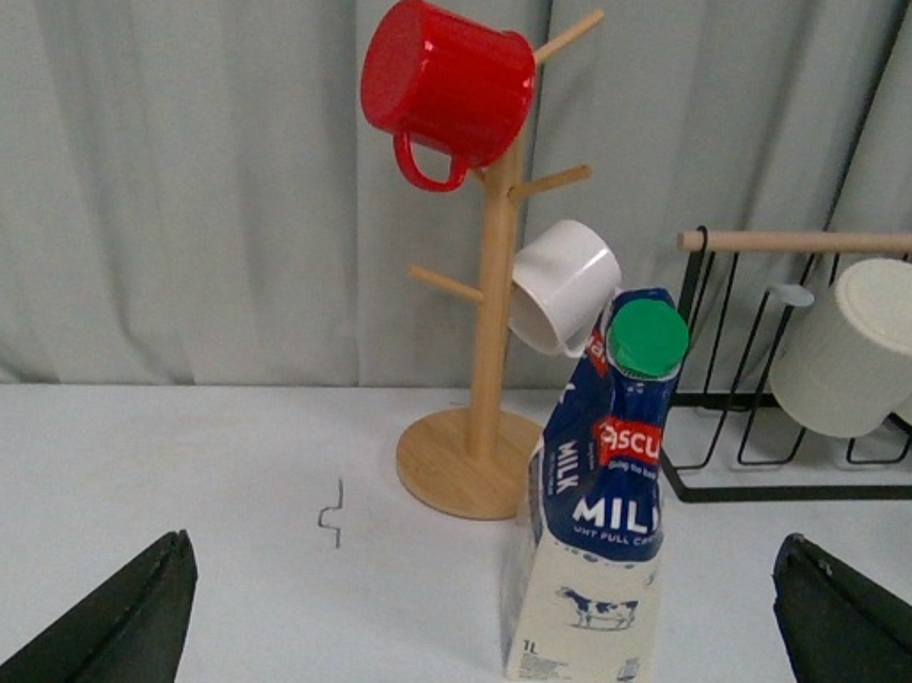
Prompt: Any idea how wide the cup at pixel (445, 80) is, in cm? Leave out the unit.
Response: 8.9

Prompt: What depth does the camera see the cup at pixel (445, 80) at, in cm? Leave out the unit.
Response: 34.2

